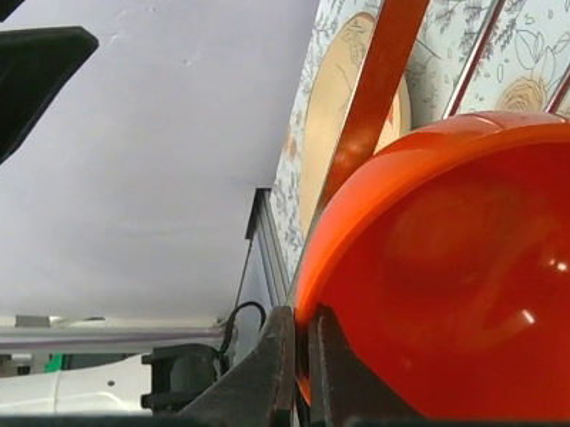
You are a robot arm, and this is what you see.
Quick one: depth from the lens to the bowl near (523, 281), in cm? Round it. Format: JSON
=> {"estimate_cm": 18}
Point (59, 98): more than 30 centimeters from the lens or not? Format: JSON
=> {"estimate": true}
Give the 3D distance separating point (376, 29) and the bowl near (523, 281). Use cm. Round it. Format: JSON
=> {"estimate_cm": 9}
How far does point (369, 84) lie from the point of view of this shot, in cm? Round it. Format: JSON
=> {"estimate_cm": 17}
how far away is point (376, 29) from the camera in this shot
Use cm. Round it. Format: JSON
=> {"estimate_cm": 16}
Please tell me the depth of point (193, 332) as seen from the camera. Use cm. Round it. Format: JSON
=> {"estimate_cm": 94}
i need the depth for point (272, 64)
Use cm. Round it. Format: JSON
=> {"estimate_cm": 67}
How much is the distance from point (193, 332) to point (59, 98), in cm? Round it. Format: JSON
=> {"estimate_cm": 44}
